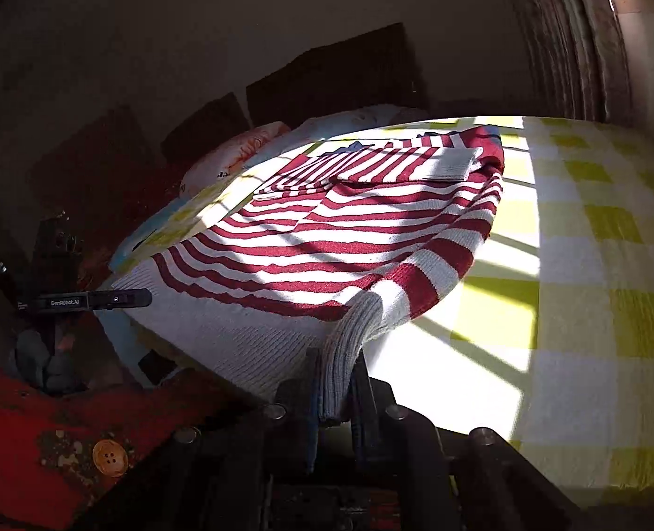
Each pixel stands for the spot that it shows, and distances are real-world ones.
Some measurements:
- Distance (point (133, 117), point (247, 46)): 221.2 centimeters
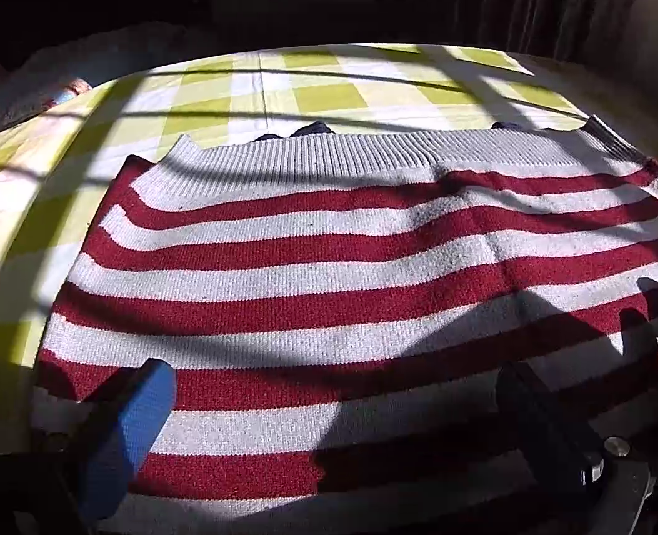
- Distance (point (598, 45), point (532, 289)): 61.7 centimeters
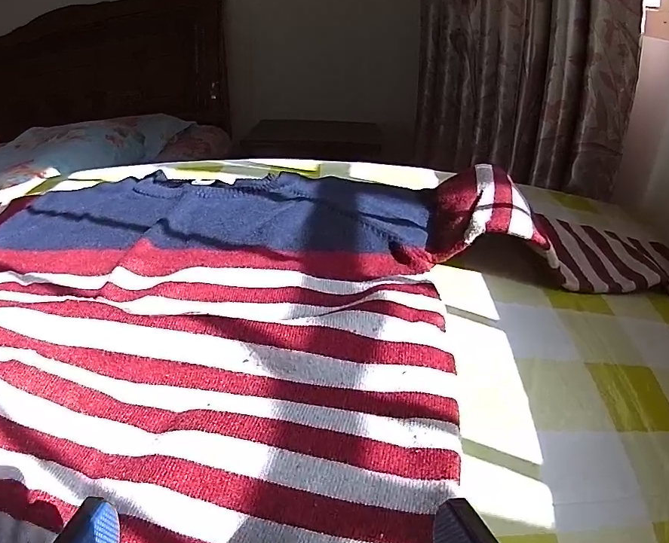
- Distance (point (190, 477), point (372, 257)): 19.0 centimeters
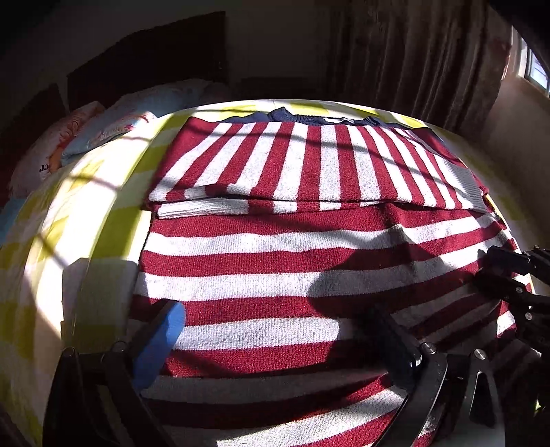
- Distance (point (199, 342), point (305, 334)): 5.5 centimeters
